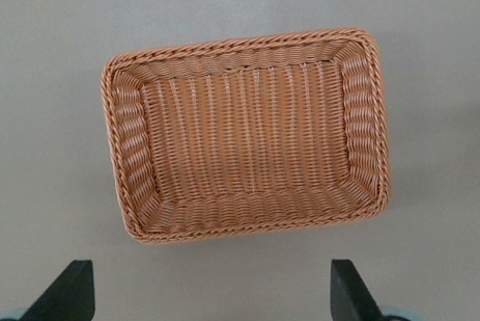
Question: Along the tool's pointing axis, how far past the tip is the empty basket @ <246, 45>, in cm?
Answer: 32.5 cm

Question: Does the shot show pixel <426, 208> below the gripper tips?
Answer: no

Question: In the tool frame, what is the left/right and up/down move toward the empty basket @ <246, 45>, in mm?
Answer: 19 mm right, 119 mm up

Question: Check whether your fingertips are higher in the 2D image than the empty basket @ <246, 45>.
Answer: no

